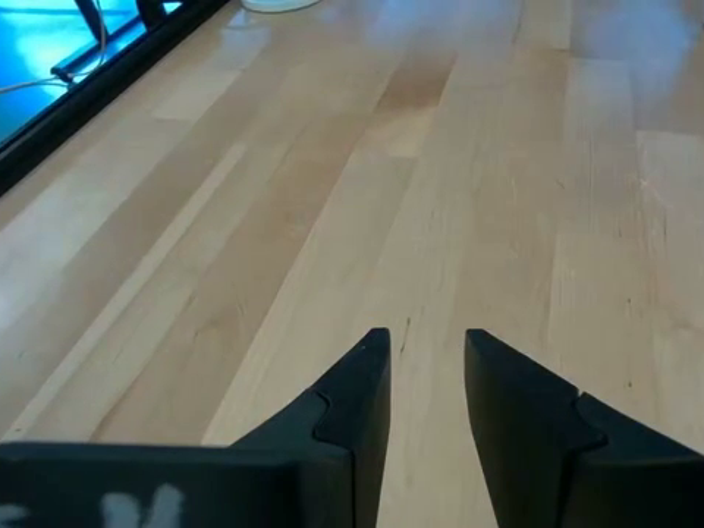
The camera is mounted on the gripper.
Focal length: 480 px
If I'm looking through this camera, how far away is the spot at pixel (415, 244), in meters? Close to 0.271 meters.
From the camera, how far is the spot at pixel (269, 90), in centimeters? About 41.4 centimeters.
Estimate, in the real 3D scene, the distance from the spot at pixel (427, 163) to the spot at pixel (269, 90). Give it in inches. I'd say 6.9 inches.
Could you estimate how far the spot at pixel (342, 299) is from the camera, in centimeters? The spot at pixel (342, 299) sits about 25.1 centimeters away.
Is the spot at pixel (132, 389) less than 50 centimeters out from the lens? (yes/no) Yes.
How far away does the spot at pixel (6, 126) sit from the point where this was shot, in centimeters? About 225.6 centimeters from the camera.
